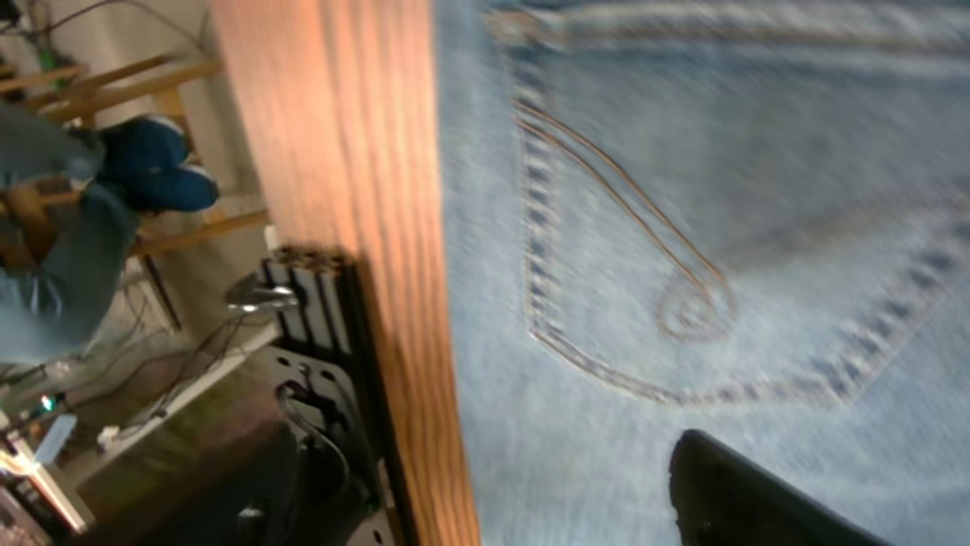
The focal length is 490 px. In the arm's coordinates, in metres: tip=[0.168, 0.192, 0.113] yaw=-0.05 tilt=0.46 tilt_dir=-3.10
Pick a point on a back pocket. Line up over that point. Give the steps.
Back pocket: pixel (746, 129)
Where the gripper would land: (624, 228)
Gap right in the image ~ 0.034 m
Gap up in the image ~ 0.043 m
Image right, in the arm's axes = (cos(yaw), sin(yaw)) = (cos(-0.05), sin(-0.05)) = (0.999, -0.050)
Image up, in the arm's axes = (-sin(yaw), cos(yaw)) = (0.050, 0.999)
Move = gap right * image right + gap up * image up = 0.034 * (0.999, -0.050) + 0.043 * (0.050, 0.999) = (0.036, 0.041) m
Goal = tip + move = (0.168, 0.192) + (0.036, 0.041) = (0.204, 0.233) m
Distance to move = sqrt(0.036**2 + 0.041**2) = 0.055 m
Lined up before the move (within 0.02 m)? 0.055 >= 0.02, so no
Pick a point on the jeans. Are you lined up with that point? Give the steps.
Jeans: pixel (705, 158)
Where the gripper would land: (624, 228)
Gap right in the image ~ 0.023 m
Gap up in the image ~ 0.031 m
Image right, in the arm's axes = (cos(yaw), sin(yaw)) = (cos(-0.05), sin(-0.05)) = (0.999, -0.050)
Image up, in the arm's axes = (-sin(yaw), cos(yaw)) = (0.050, 0.999)
Move = gap right * image right + gap up * image up = 0.023 * (0.999, -0.050) + 0.031 * (0.050, 0.999) = (0.025, 0.030) m
Goal = tip + move = (0.168, 0.192) + (0.025, 0.030) = (0.193, 0.222) m
Distance to move = sqrt(0.025**2 + 0.030**2) = 0.039 m
Lined up (within 0.02 m)? 0.039 >= 0.02, so no
